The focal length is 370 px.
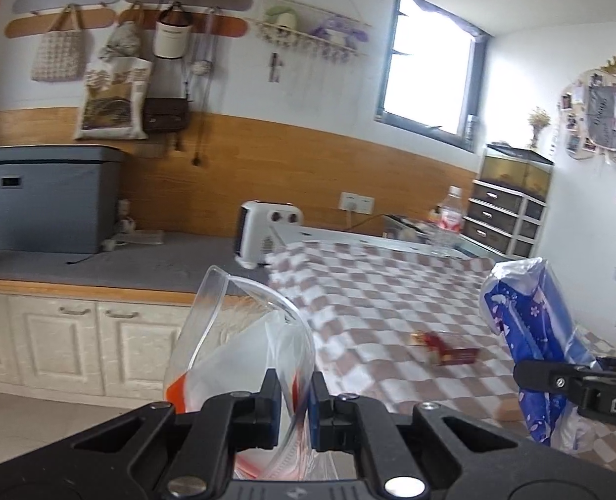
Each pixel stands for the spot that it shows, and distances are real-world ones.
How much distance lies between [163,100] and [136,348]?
983 millimetres

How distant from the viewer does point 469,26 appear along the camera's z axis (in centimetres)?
171.1

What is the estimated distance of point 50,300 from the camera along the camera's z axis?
965 mm

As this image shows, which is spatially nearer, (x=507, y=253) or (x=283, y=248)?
(x=283, y=248)

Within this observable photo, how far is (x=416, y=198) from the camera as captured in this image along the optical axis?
1864 mm

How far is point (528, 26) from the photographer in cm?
145.0

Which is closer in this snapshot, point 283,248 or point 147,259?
point 283,248

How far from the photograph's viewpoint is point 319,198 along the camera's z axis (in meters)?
1.724

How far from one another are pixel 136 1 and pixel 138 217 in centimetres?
100.4

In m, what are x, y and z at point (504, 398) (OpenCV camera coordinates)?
(0.241, 0.173, 0.375)

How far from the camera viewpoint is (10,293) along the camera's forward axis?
0.913m

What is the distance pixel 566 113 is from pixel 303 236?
137.9cm

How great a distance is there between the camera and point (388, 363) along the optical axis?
16.40 inches

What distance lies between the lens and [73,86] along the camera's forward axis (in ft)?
4.148

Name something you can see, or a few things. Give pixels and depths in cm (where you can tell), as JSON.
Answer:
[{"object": "wrapper", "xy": [529, 333], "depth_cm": 20.7}, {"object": "clear zip bag", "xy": [242, 328]}, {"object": "grey box", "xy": [29, 200], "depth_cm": 102.7}]

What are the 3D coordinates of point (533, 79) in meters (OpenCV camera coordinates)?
(1.149, -0.911, 1.490)

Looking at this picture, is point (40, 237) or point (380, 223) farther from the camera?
point (380, 223)

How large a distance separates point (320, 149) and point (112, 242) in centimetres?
98.9
